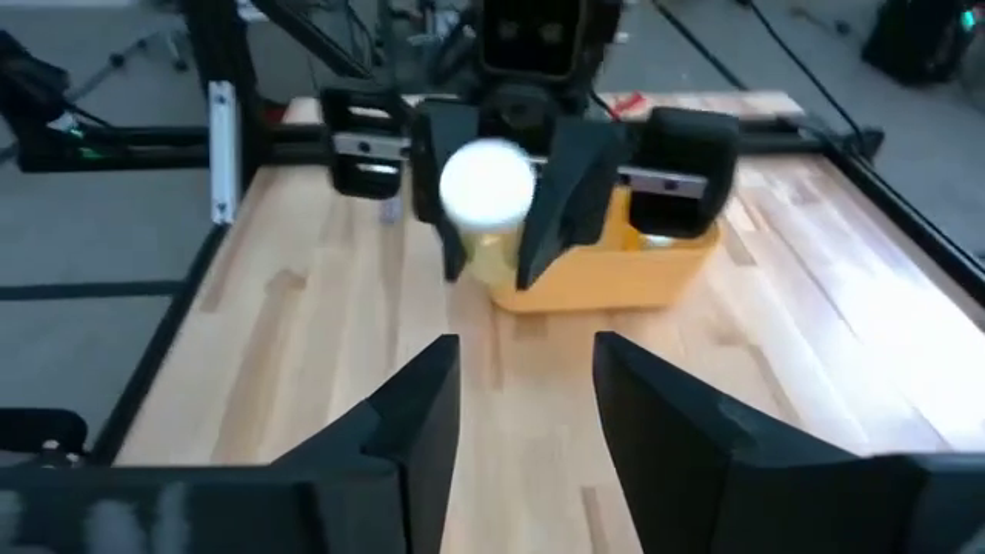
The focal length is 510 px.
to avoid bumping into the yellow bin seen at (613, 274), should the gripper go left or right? Left.
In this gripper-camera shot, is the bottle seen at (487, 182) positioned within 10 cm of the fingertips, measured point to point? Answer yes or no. Yes.
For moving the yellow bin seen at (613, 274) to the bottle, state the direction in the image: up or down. Up.
